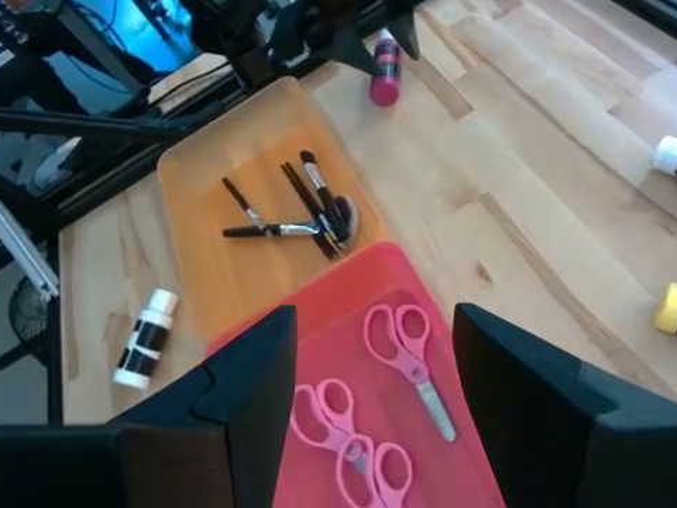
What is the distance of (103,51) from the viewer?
58.32 inches

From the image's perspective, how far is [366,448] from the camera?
353 millimetres

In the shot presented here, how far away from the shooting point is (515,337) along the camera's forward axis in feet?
0.283

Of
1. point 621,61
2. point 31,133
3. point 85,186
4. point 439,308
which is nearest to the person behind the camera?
point 439,308

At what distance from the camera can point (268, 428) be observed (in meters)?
0.077

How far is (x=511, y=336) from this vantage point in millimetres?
86

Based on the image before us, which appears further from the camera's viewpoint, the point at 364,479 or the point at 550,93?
the point at 550,93

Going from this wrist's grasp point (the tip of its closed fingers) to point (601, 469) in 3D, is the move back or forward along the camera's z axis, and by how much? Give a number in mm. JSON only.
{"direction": "back", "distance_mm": 52}

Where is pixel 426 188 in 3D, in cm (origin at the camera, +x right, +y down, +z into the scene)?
(8.7, -6.5, 45.4)

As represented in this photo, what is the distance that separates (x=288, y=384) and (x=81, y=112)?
203.4cm

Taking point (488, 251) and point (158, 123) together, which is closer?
point (488, 251)

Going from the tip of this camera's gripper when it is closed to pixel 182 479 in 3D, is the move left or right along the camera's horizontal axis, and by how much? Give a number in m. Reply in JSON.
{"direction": "left", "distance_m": 0.026}

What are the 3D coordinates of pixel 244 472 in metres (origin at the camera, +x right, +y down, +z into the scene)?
(-0.013, 0.031, 0.065)

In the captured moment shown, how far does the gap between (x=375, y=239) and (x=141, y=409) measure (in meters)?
0.390

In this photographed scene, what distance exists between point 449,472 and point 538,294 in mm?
154

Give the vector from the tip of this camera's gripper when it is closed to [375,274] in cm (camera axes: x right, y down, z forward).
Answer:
(2.0, -0.1, 27.8)

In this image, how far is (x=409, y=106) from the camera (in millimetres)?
513

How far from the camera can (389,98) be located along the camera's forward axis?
51.9cm

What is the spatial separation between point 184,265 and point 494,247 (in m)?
0.292

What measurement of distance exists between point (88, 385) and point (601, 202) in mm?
539

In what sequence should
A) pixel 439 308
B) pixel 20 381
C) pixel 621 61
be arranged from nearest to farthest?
pixel 439 308 → pixel 621 61 → pixel 20 381

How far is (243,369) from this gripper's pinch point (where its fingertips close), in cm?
4.5

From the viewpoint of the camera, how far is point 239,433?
0.201 ft

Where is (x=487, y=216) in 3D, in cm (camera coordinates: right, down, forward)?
(13.6, -3.4, 41.7)

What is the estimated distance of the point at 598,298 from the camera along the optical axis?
35.0 centimetres

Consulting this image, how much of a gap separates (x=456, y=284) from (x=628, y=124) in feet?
0.699

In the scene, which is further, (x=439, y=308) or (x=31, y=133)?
(x=31, y=133)
